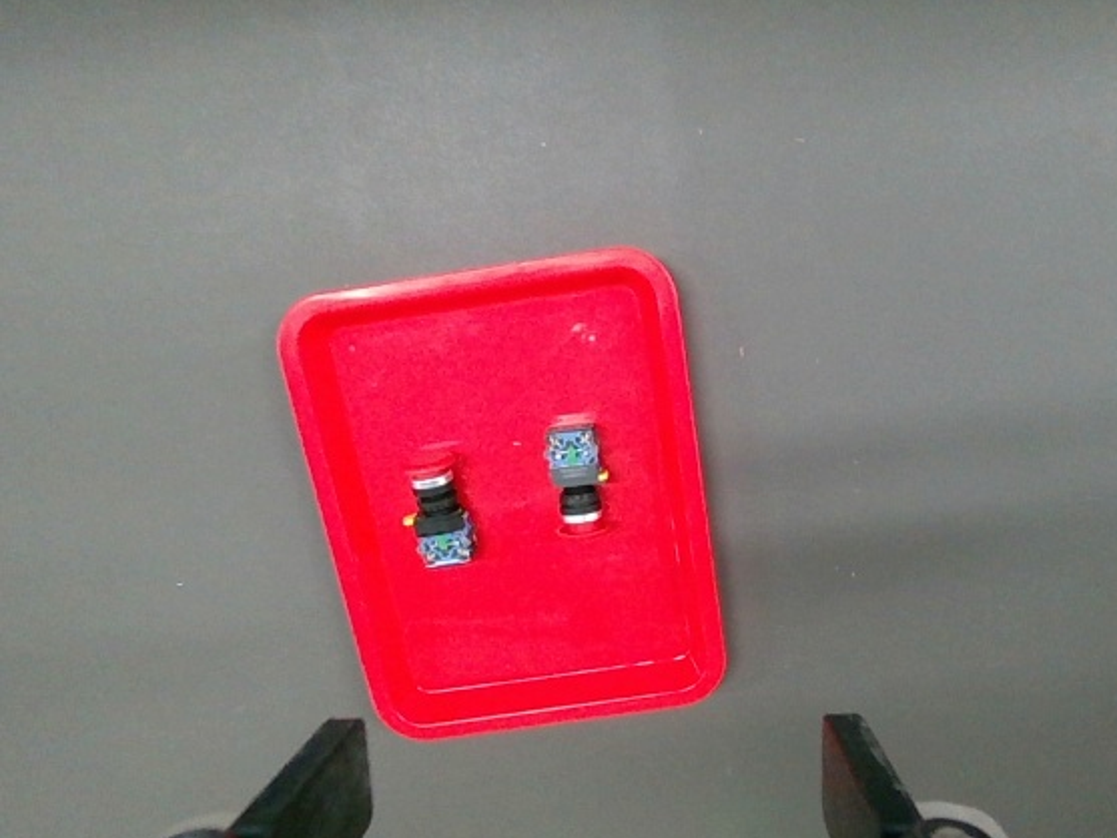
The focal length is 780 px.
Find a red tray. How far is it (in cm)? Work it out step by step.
Position in the image: (558, 626)
Opposite edges: (470, 270), (539, 722)
Size in the image = sqrt((539 - 470)^2 + (722 - 270)^2) = 457 px
Actual size: about 33.4 cm
Depth = focal length * actual size / size in the image = 780 * 33.4 / 457 = 57.0 cm
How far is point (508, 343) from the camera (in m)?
0.53
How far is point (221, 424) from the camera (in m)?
0.55
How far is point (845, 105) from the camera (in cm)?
49.9
